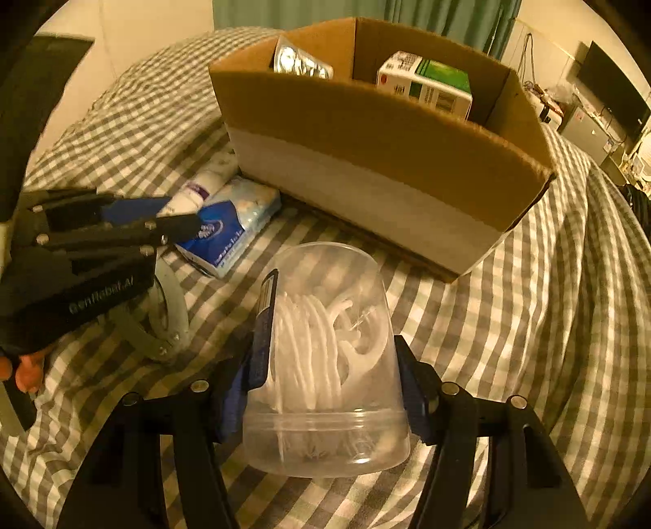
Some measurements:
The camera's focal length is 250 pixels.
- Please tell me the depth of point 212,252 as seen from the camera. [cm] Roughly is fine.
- 14 cm
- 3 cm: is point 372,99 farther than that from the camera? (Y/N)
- Y
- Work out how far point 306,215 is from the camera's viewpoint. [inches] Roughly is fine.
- 7 in
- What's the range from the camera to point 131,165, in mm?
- 168 mm
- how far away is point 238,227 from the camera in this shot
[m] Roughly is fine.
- 0.15 m
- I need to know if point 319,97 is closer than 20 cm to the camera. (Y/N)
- Y
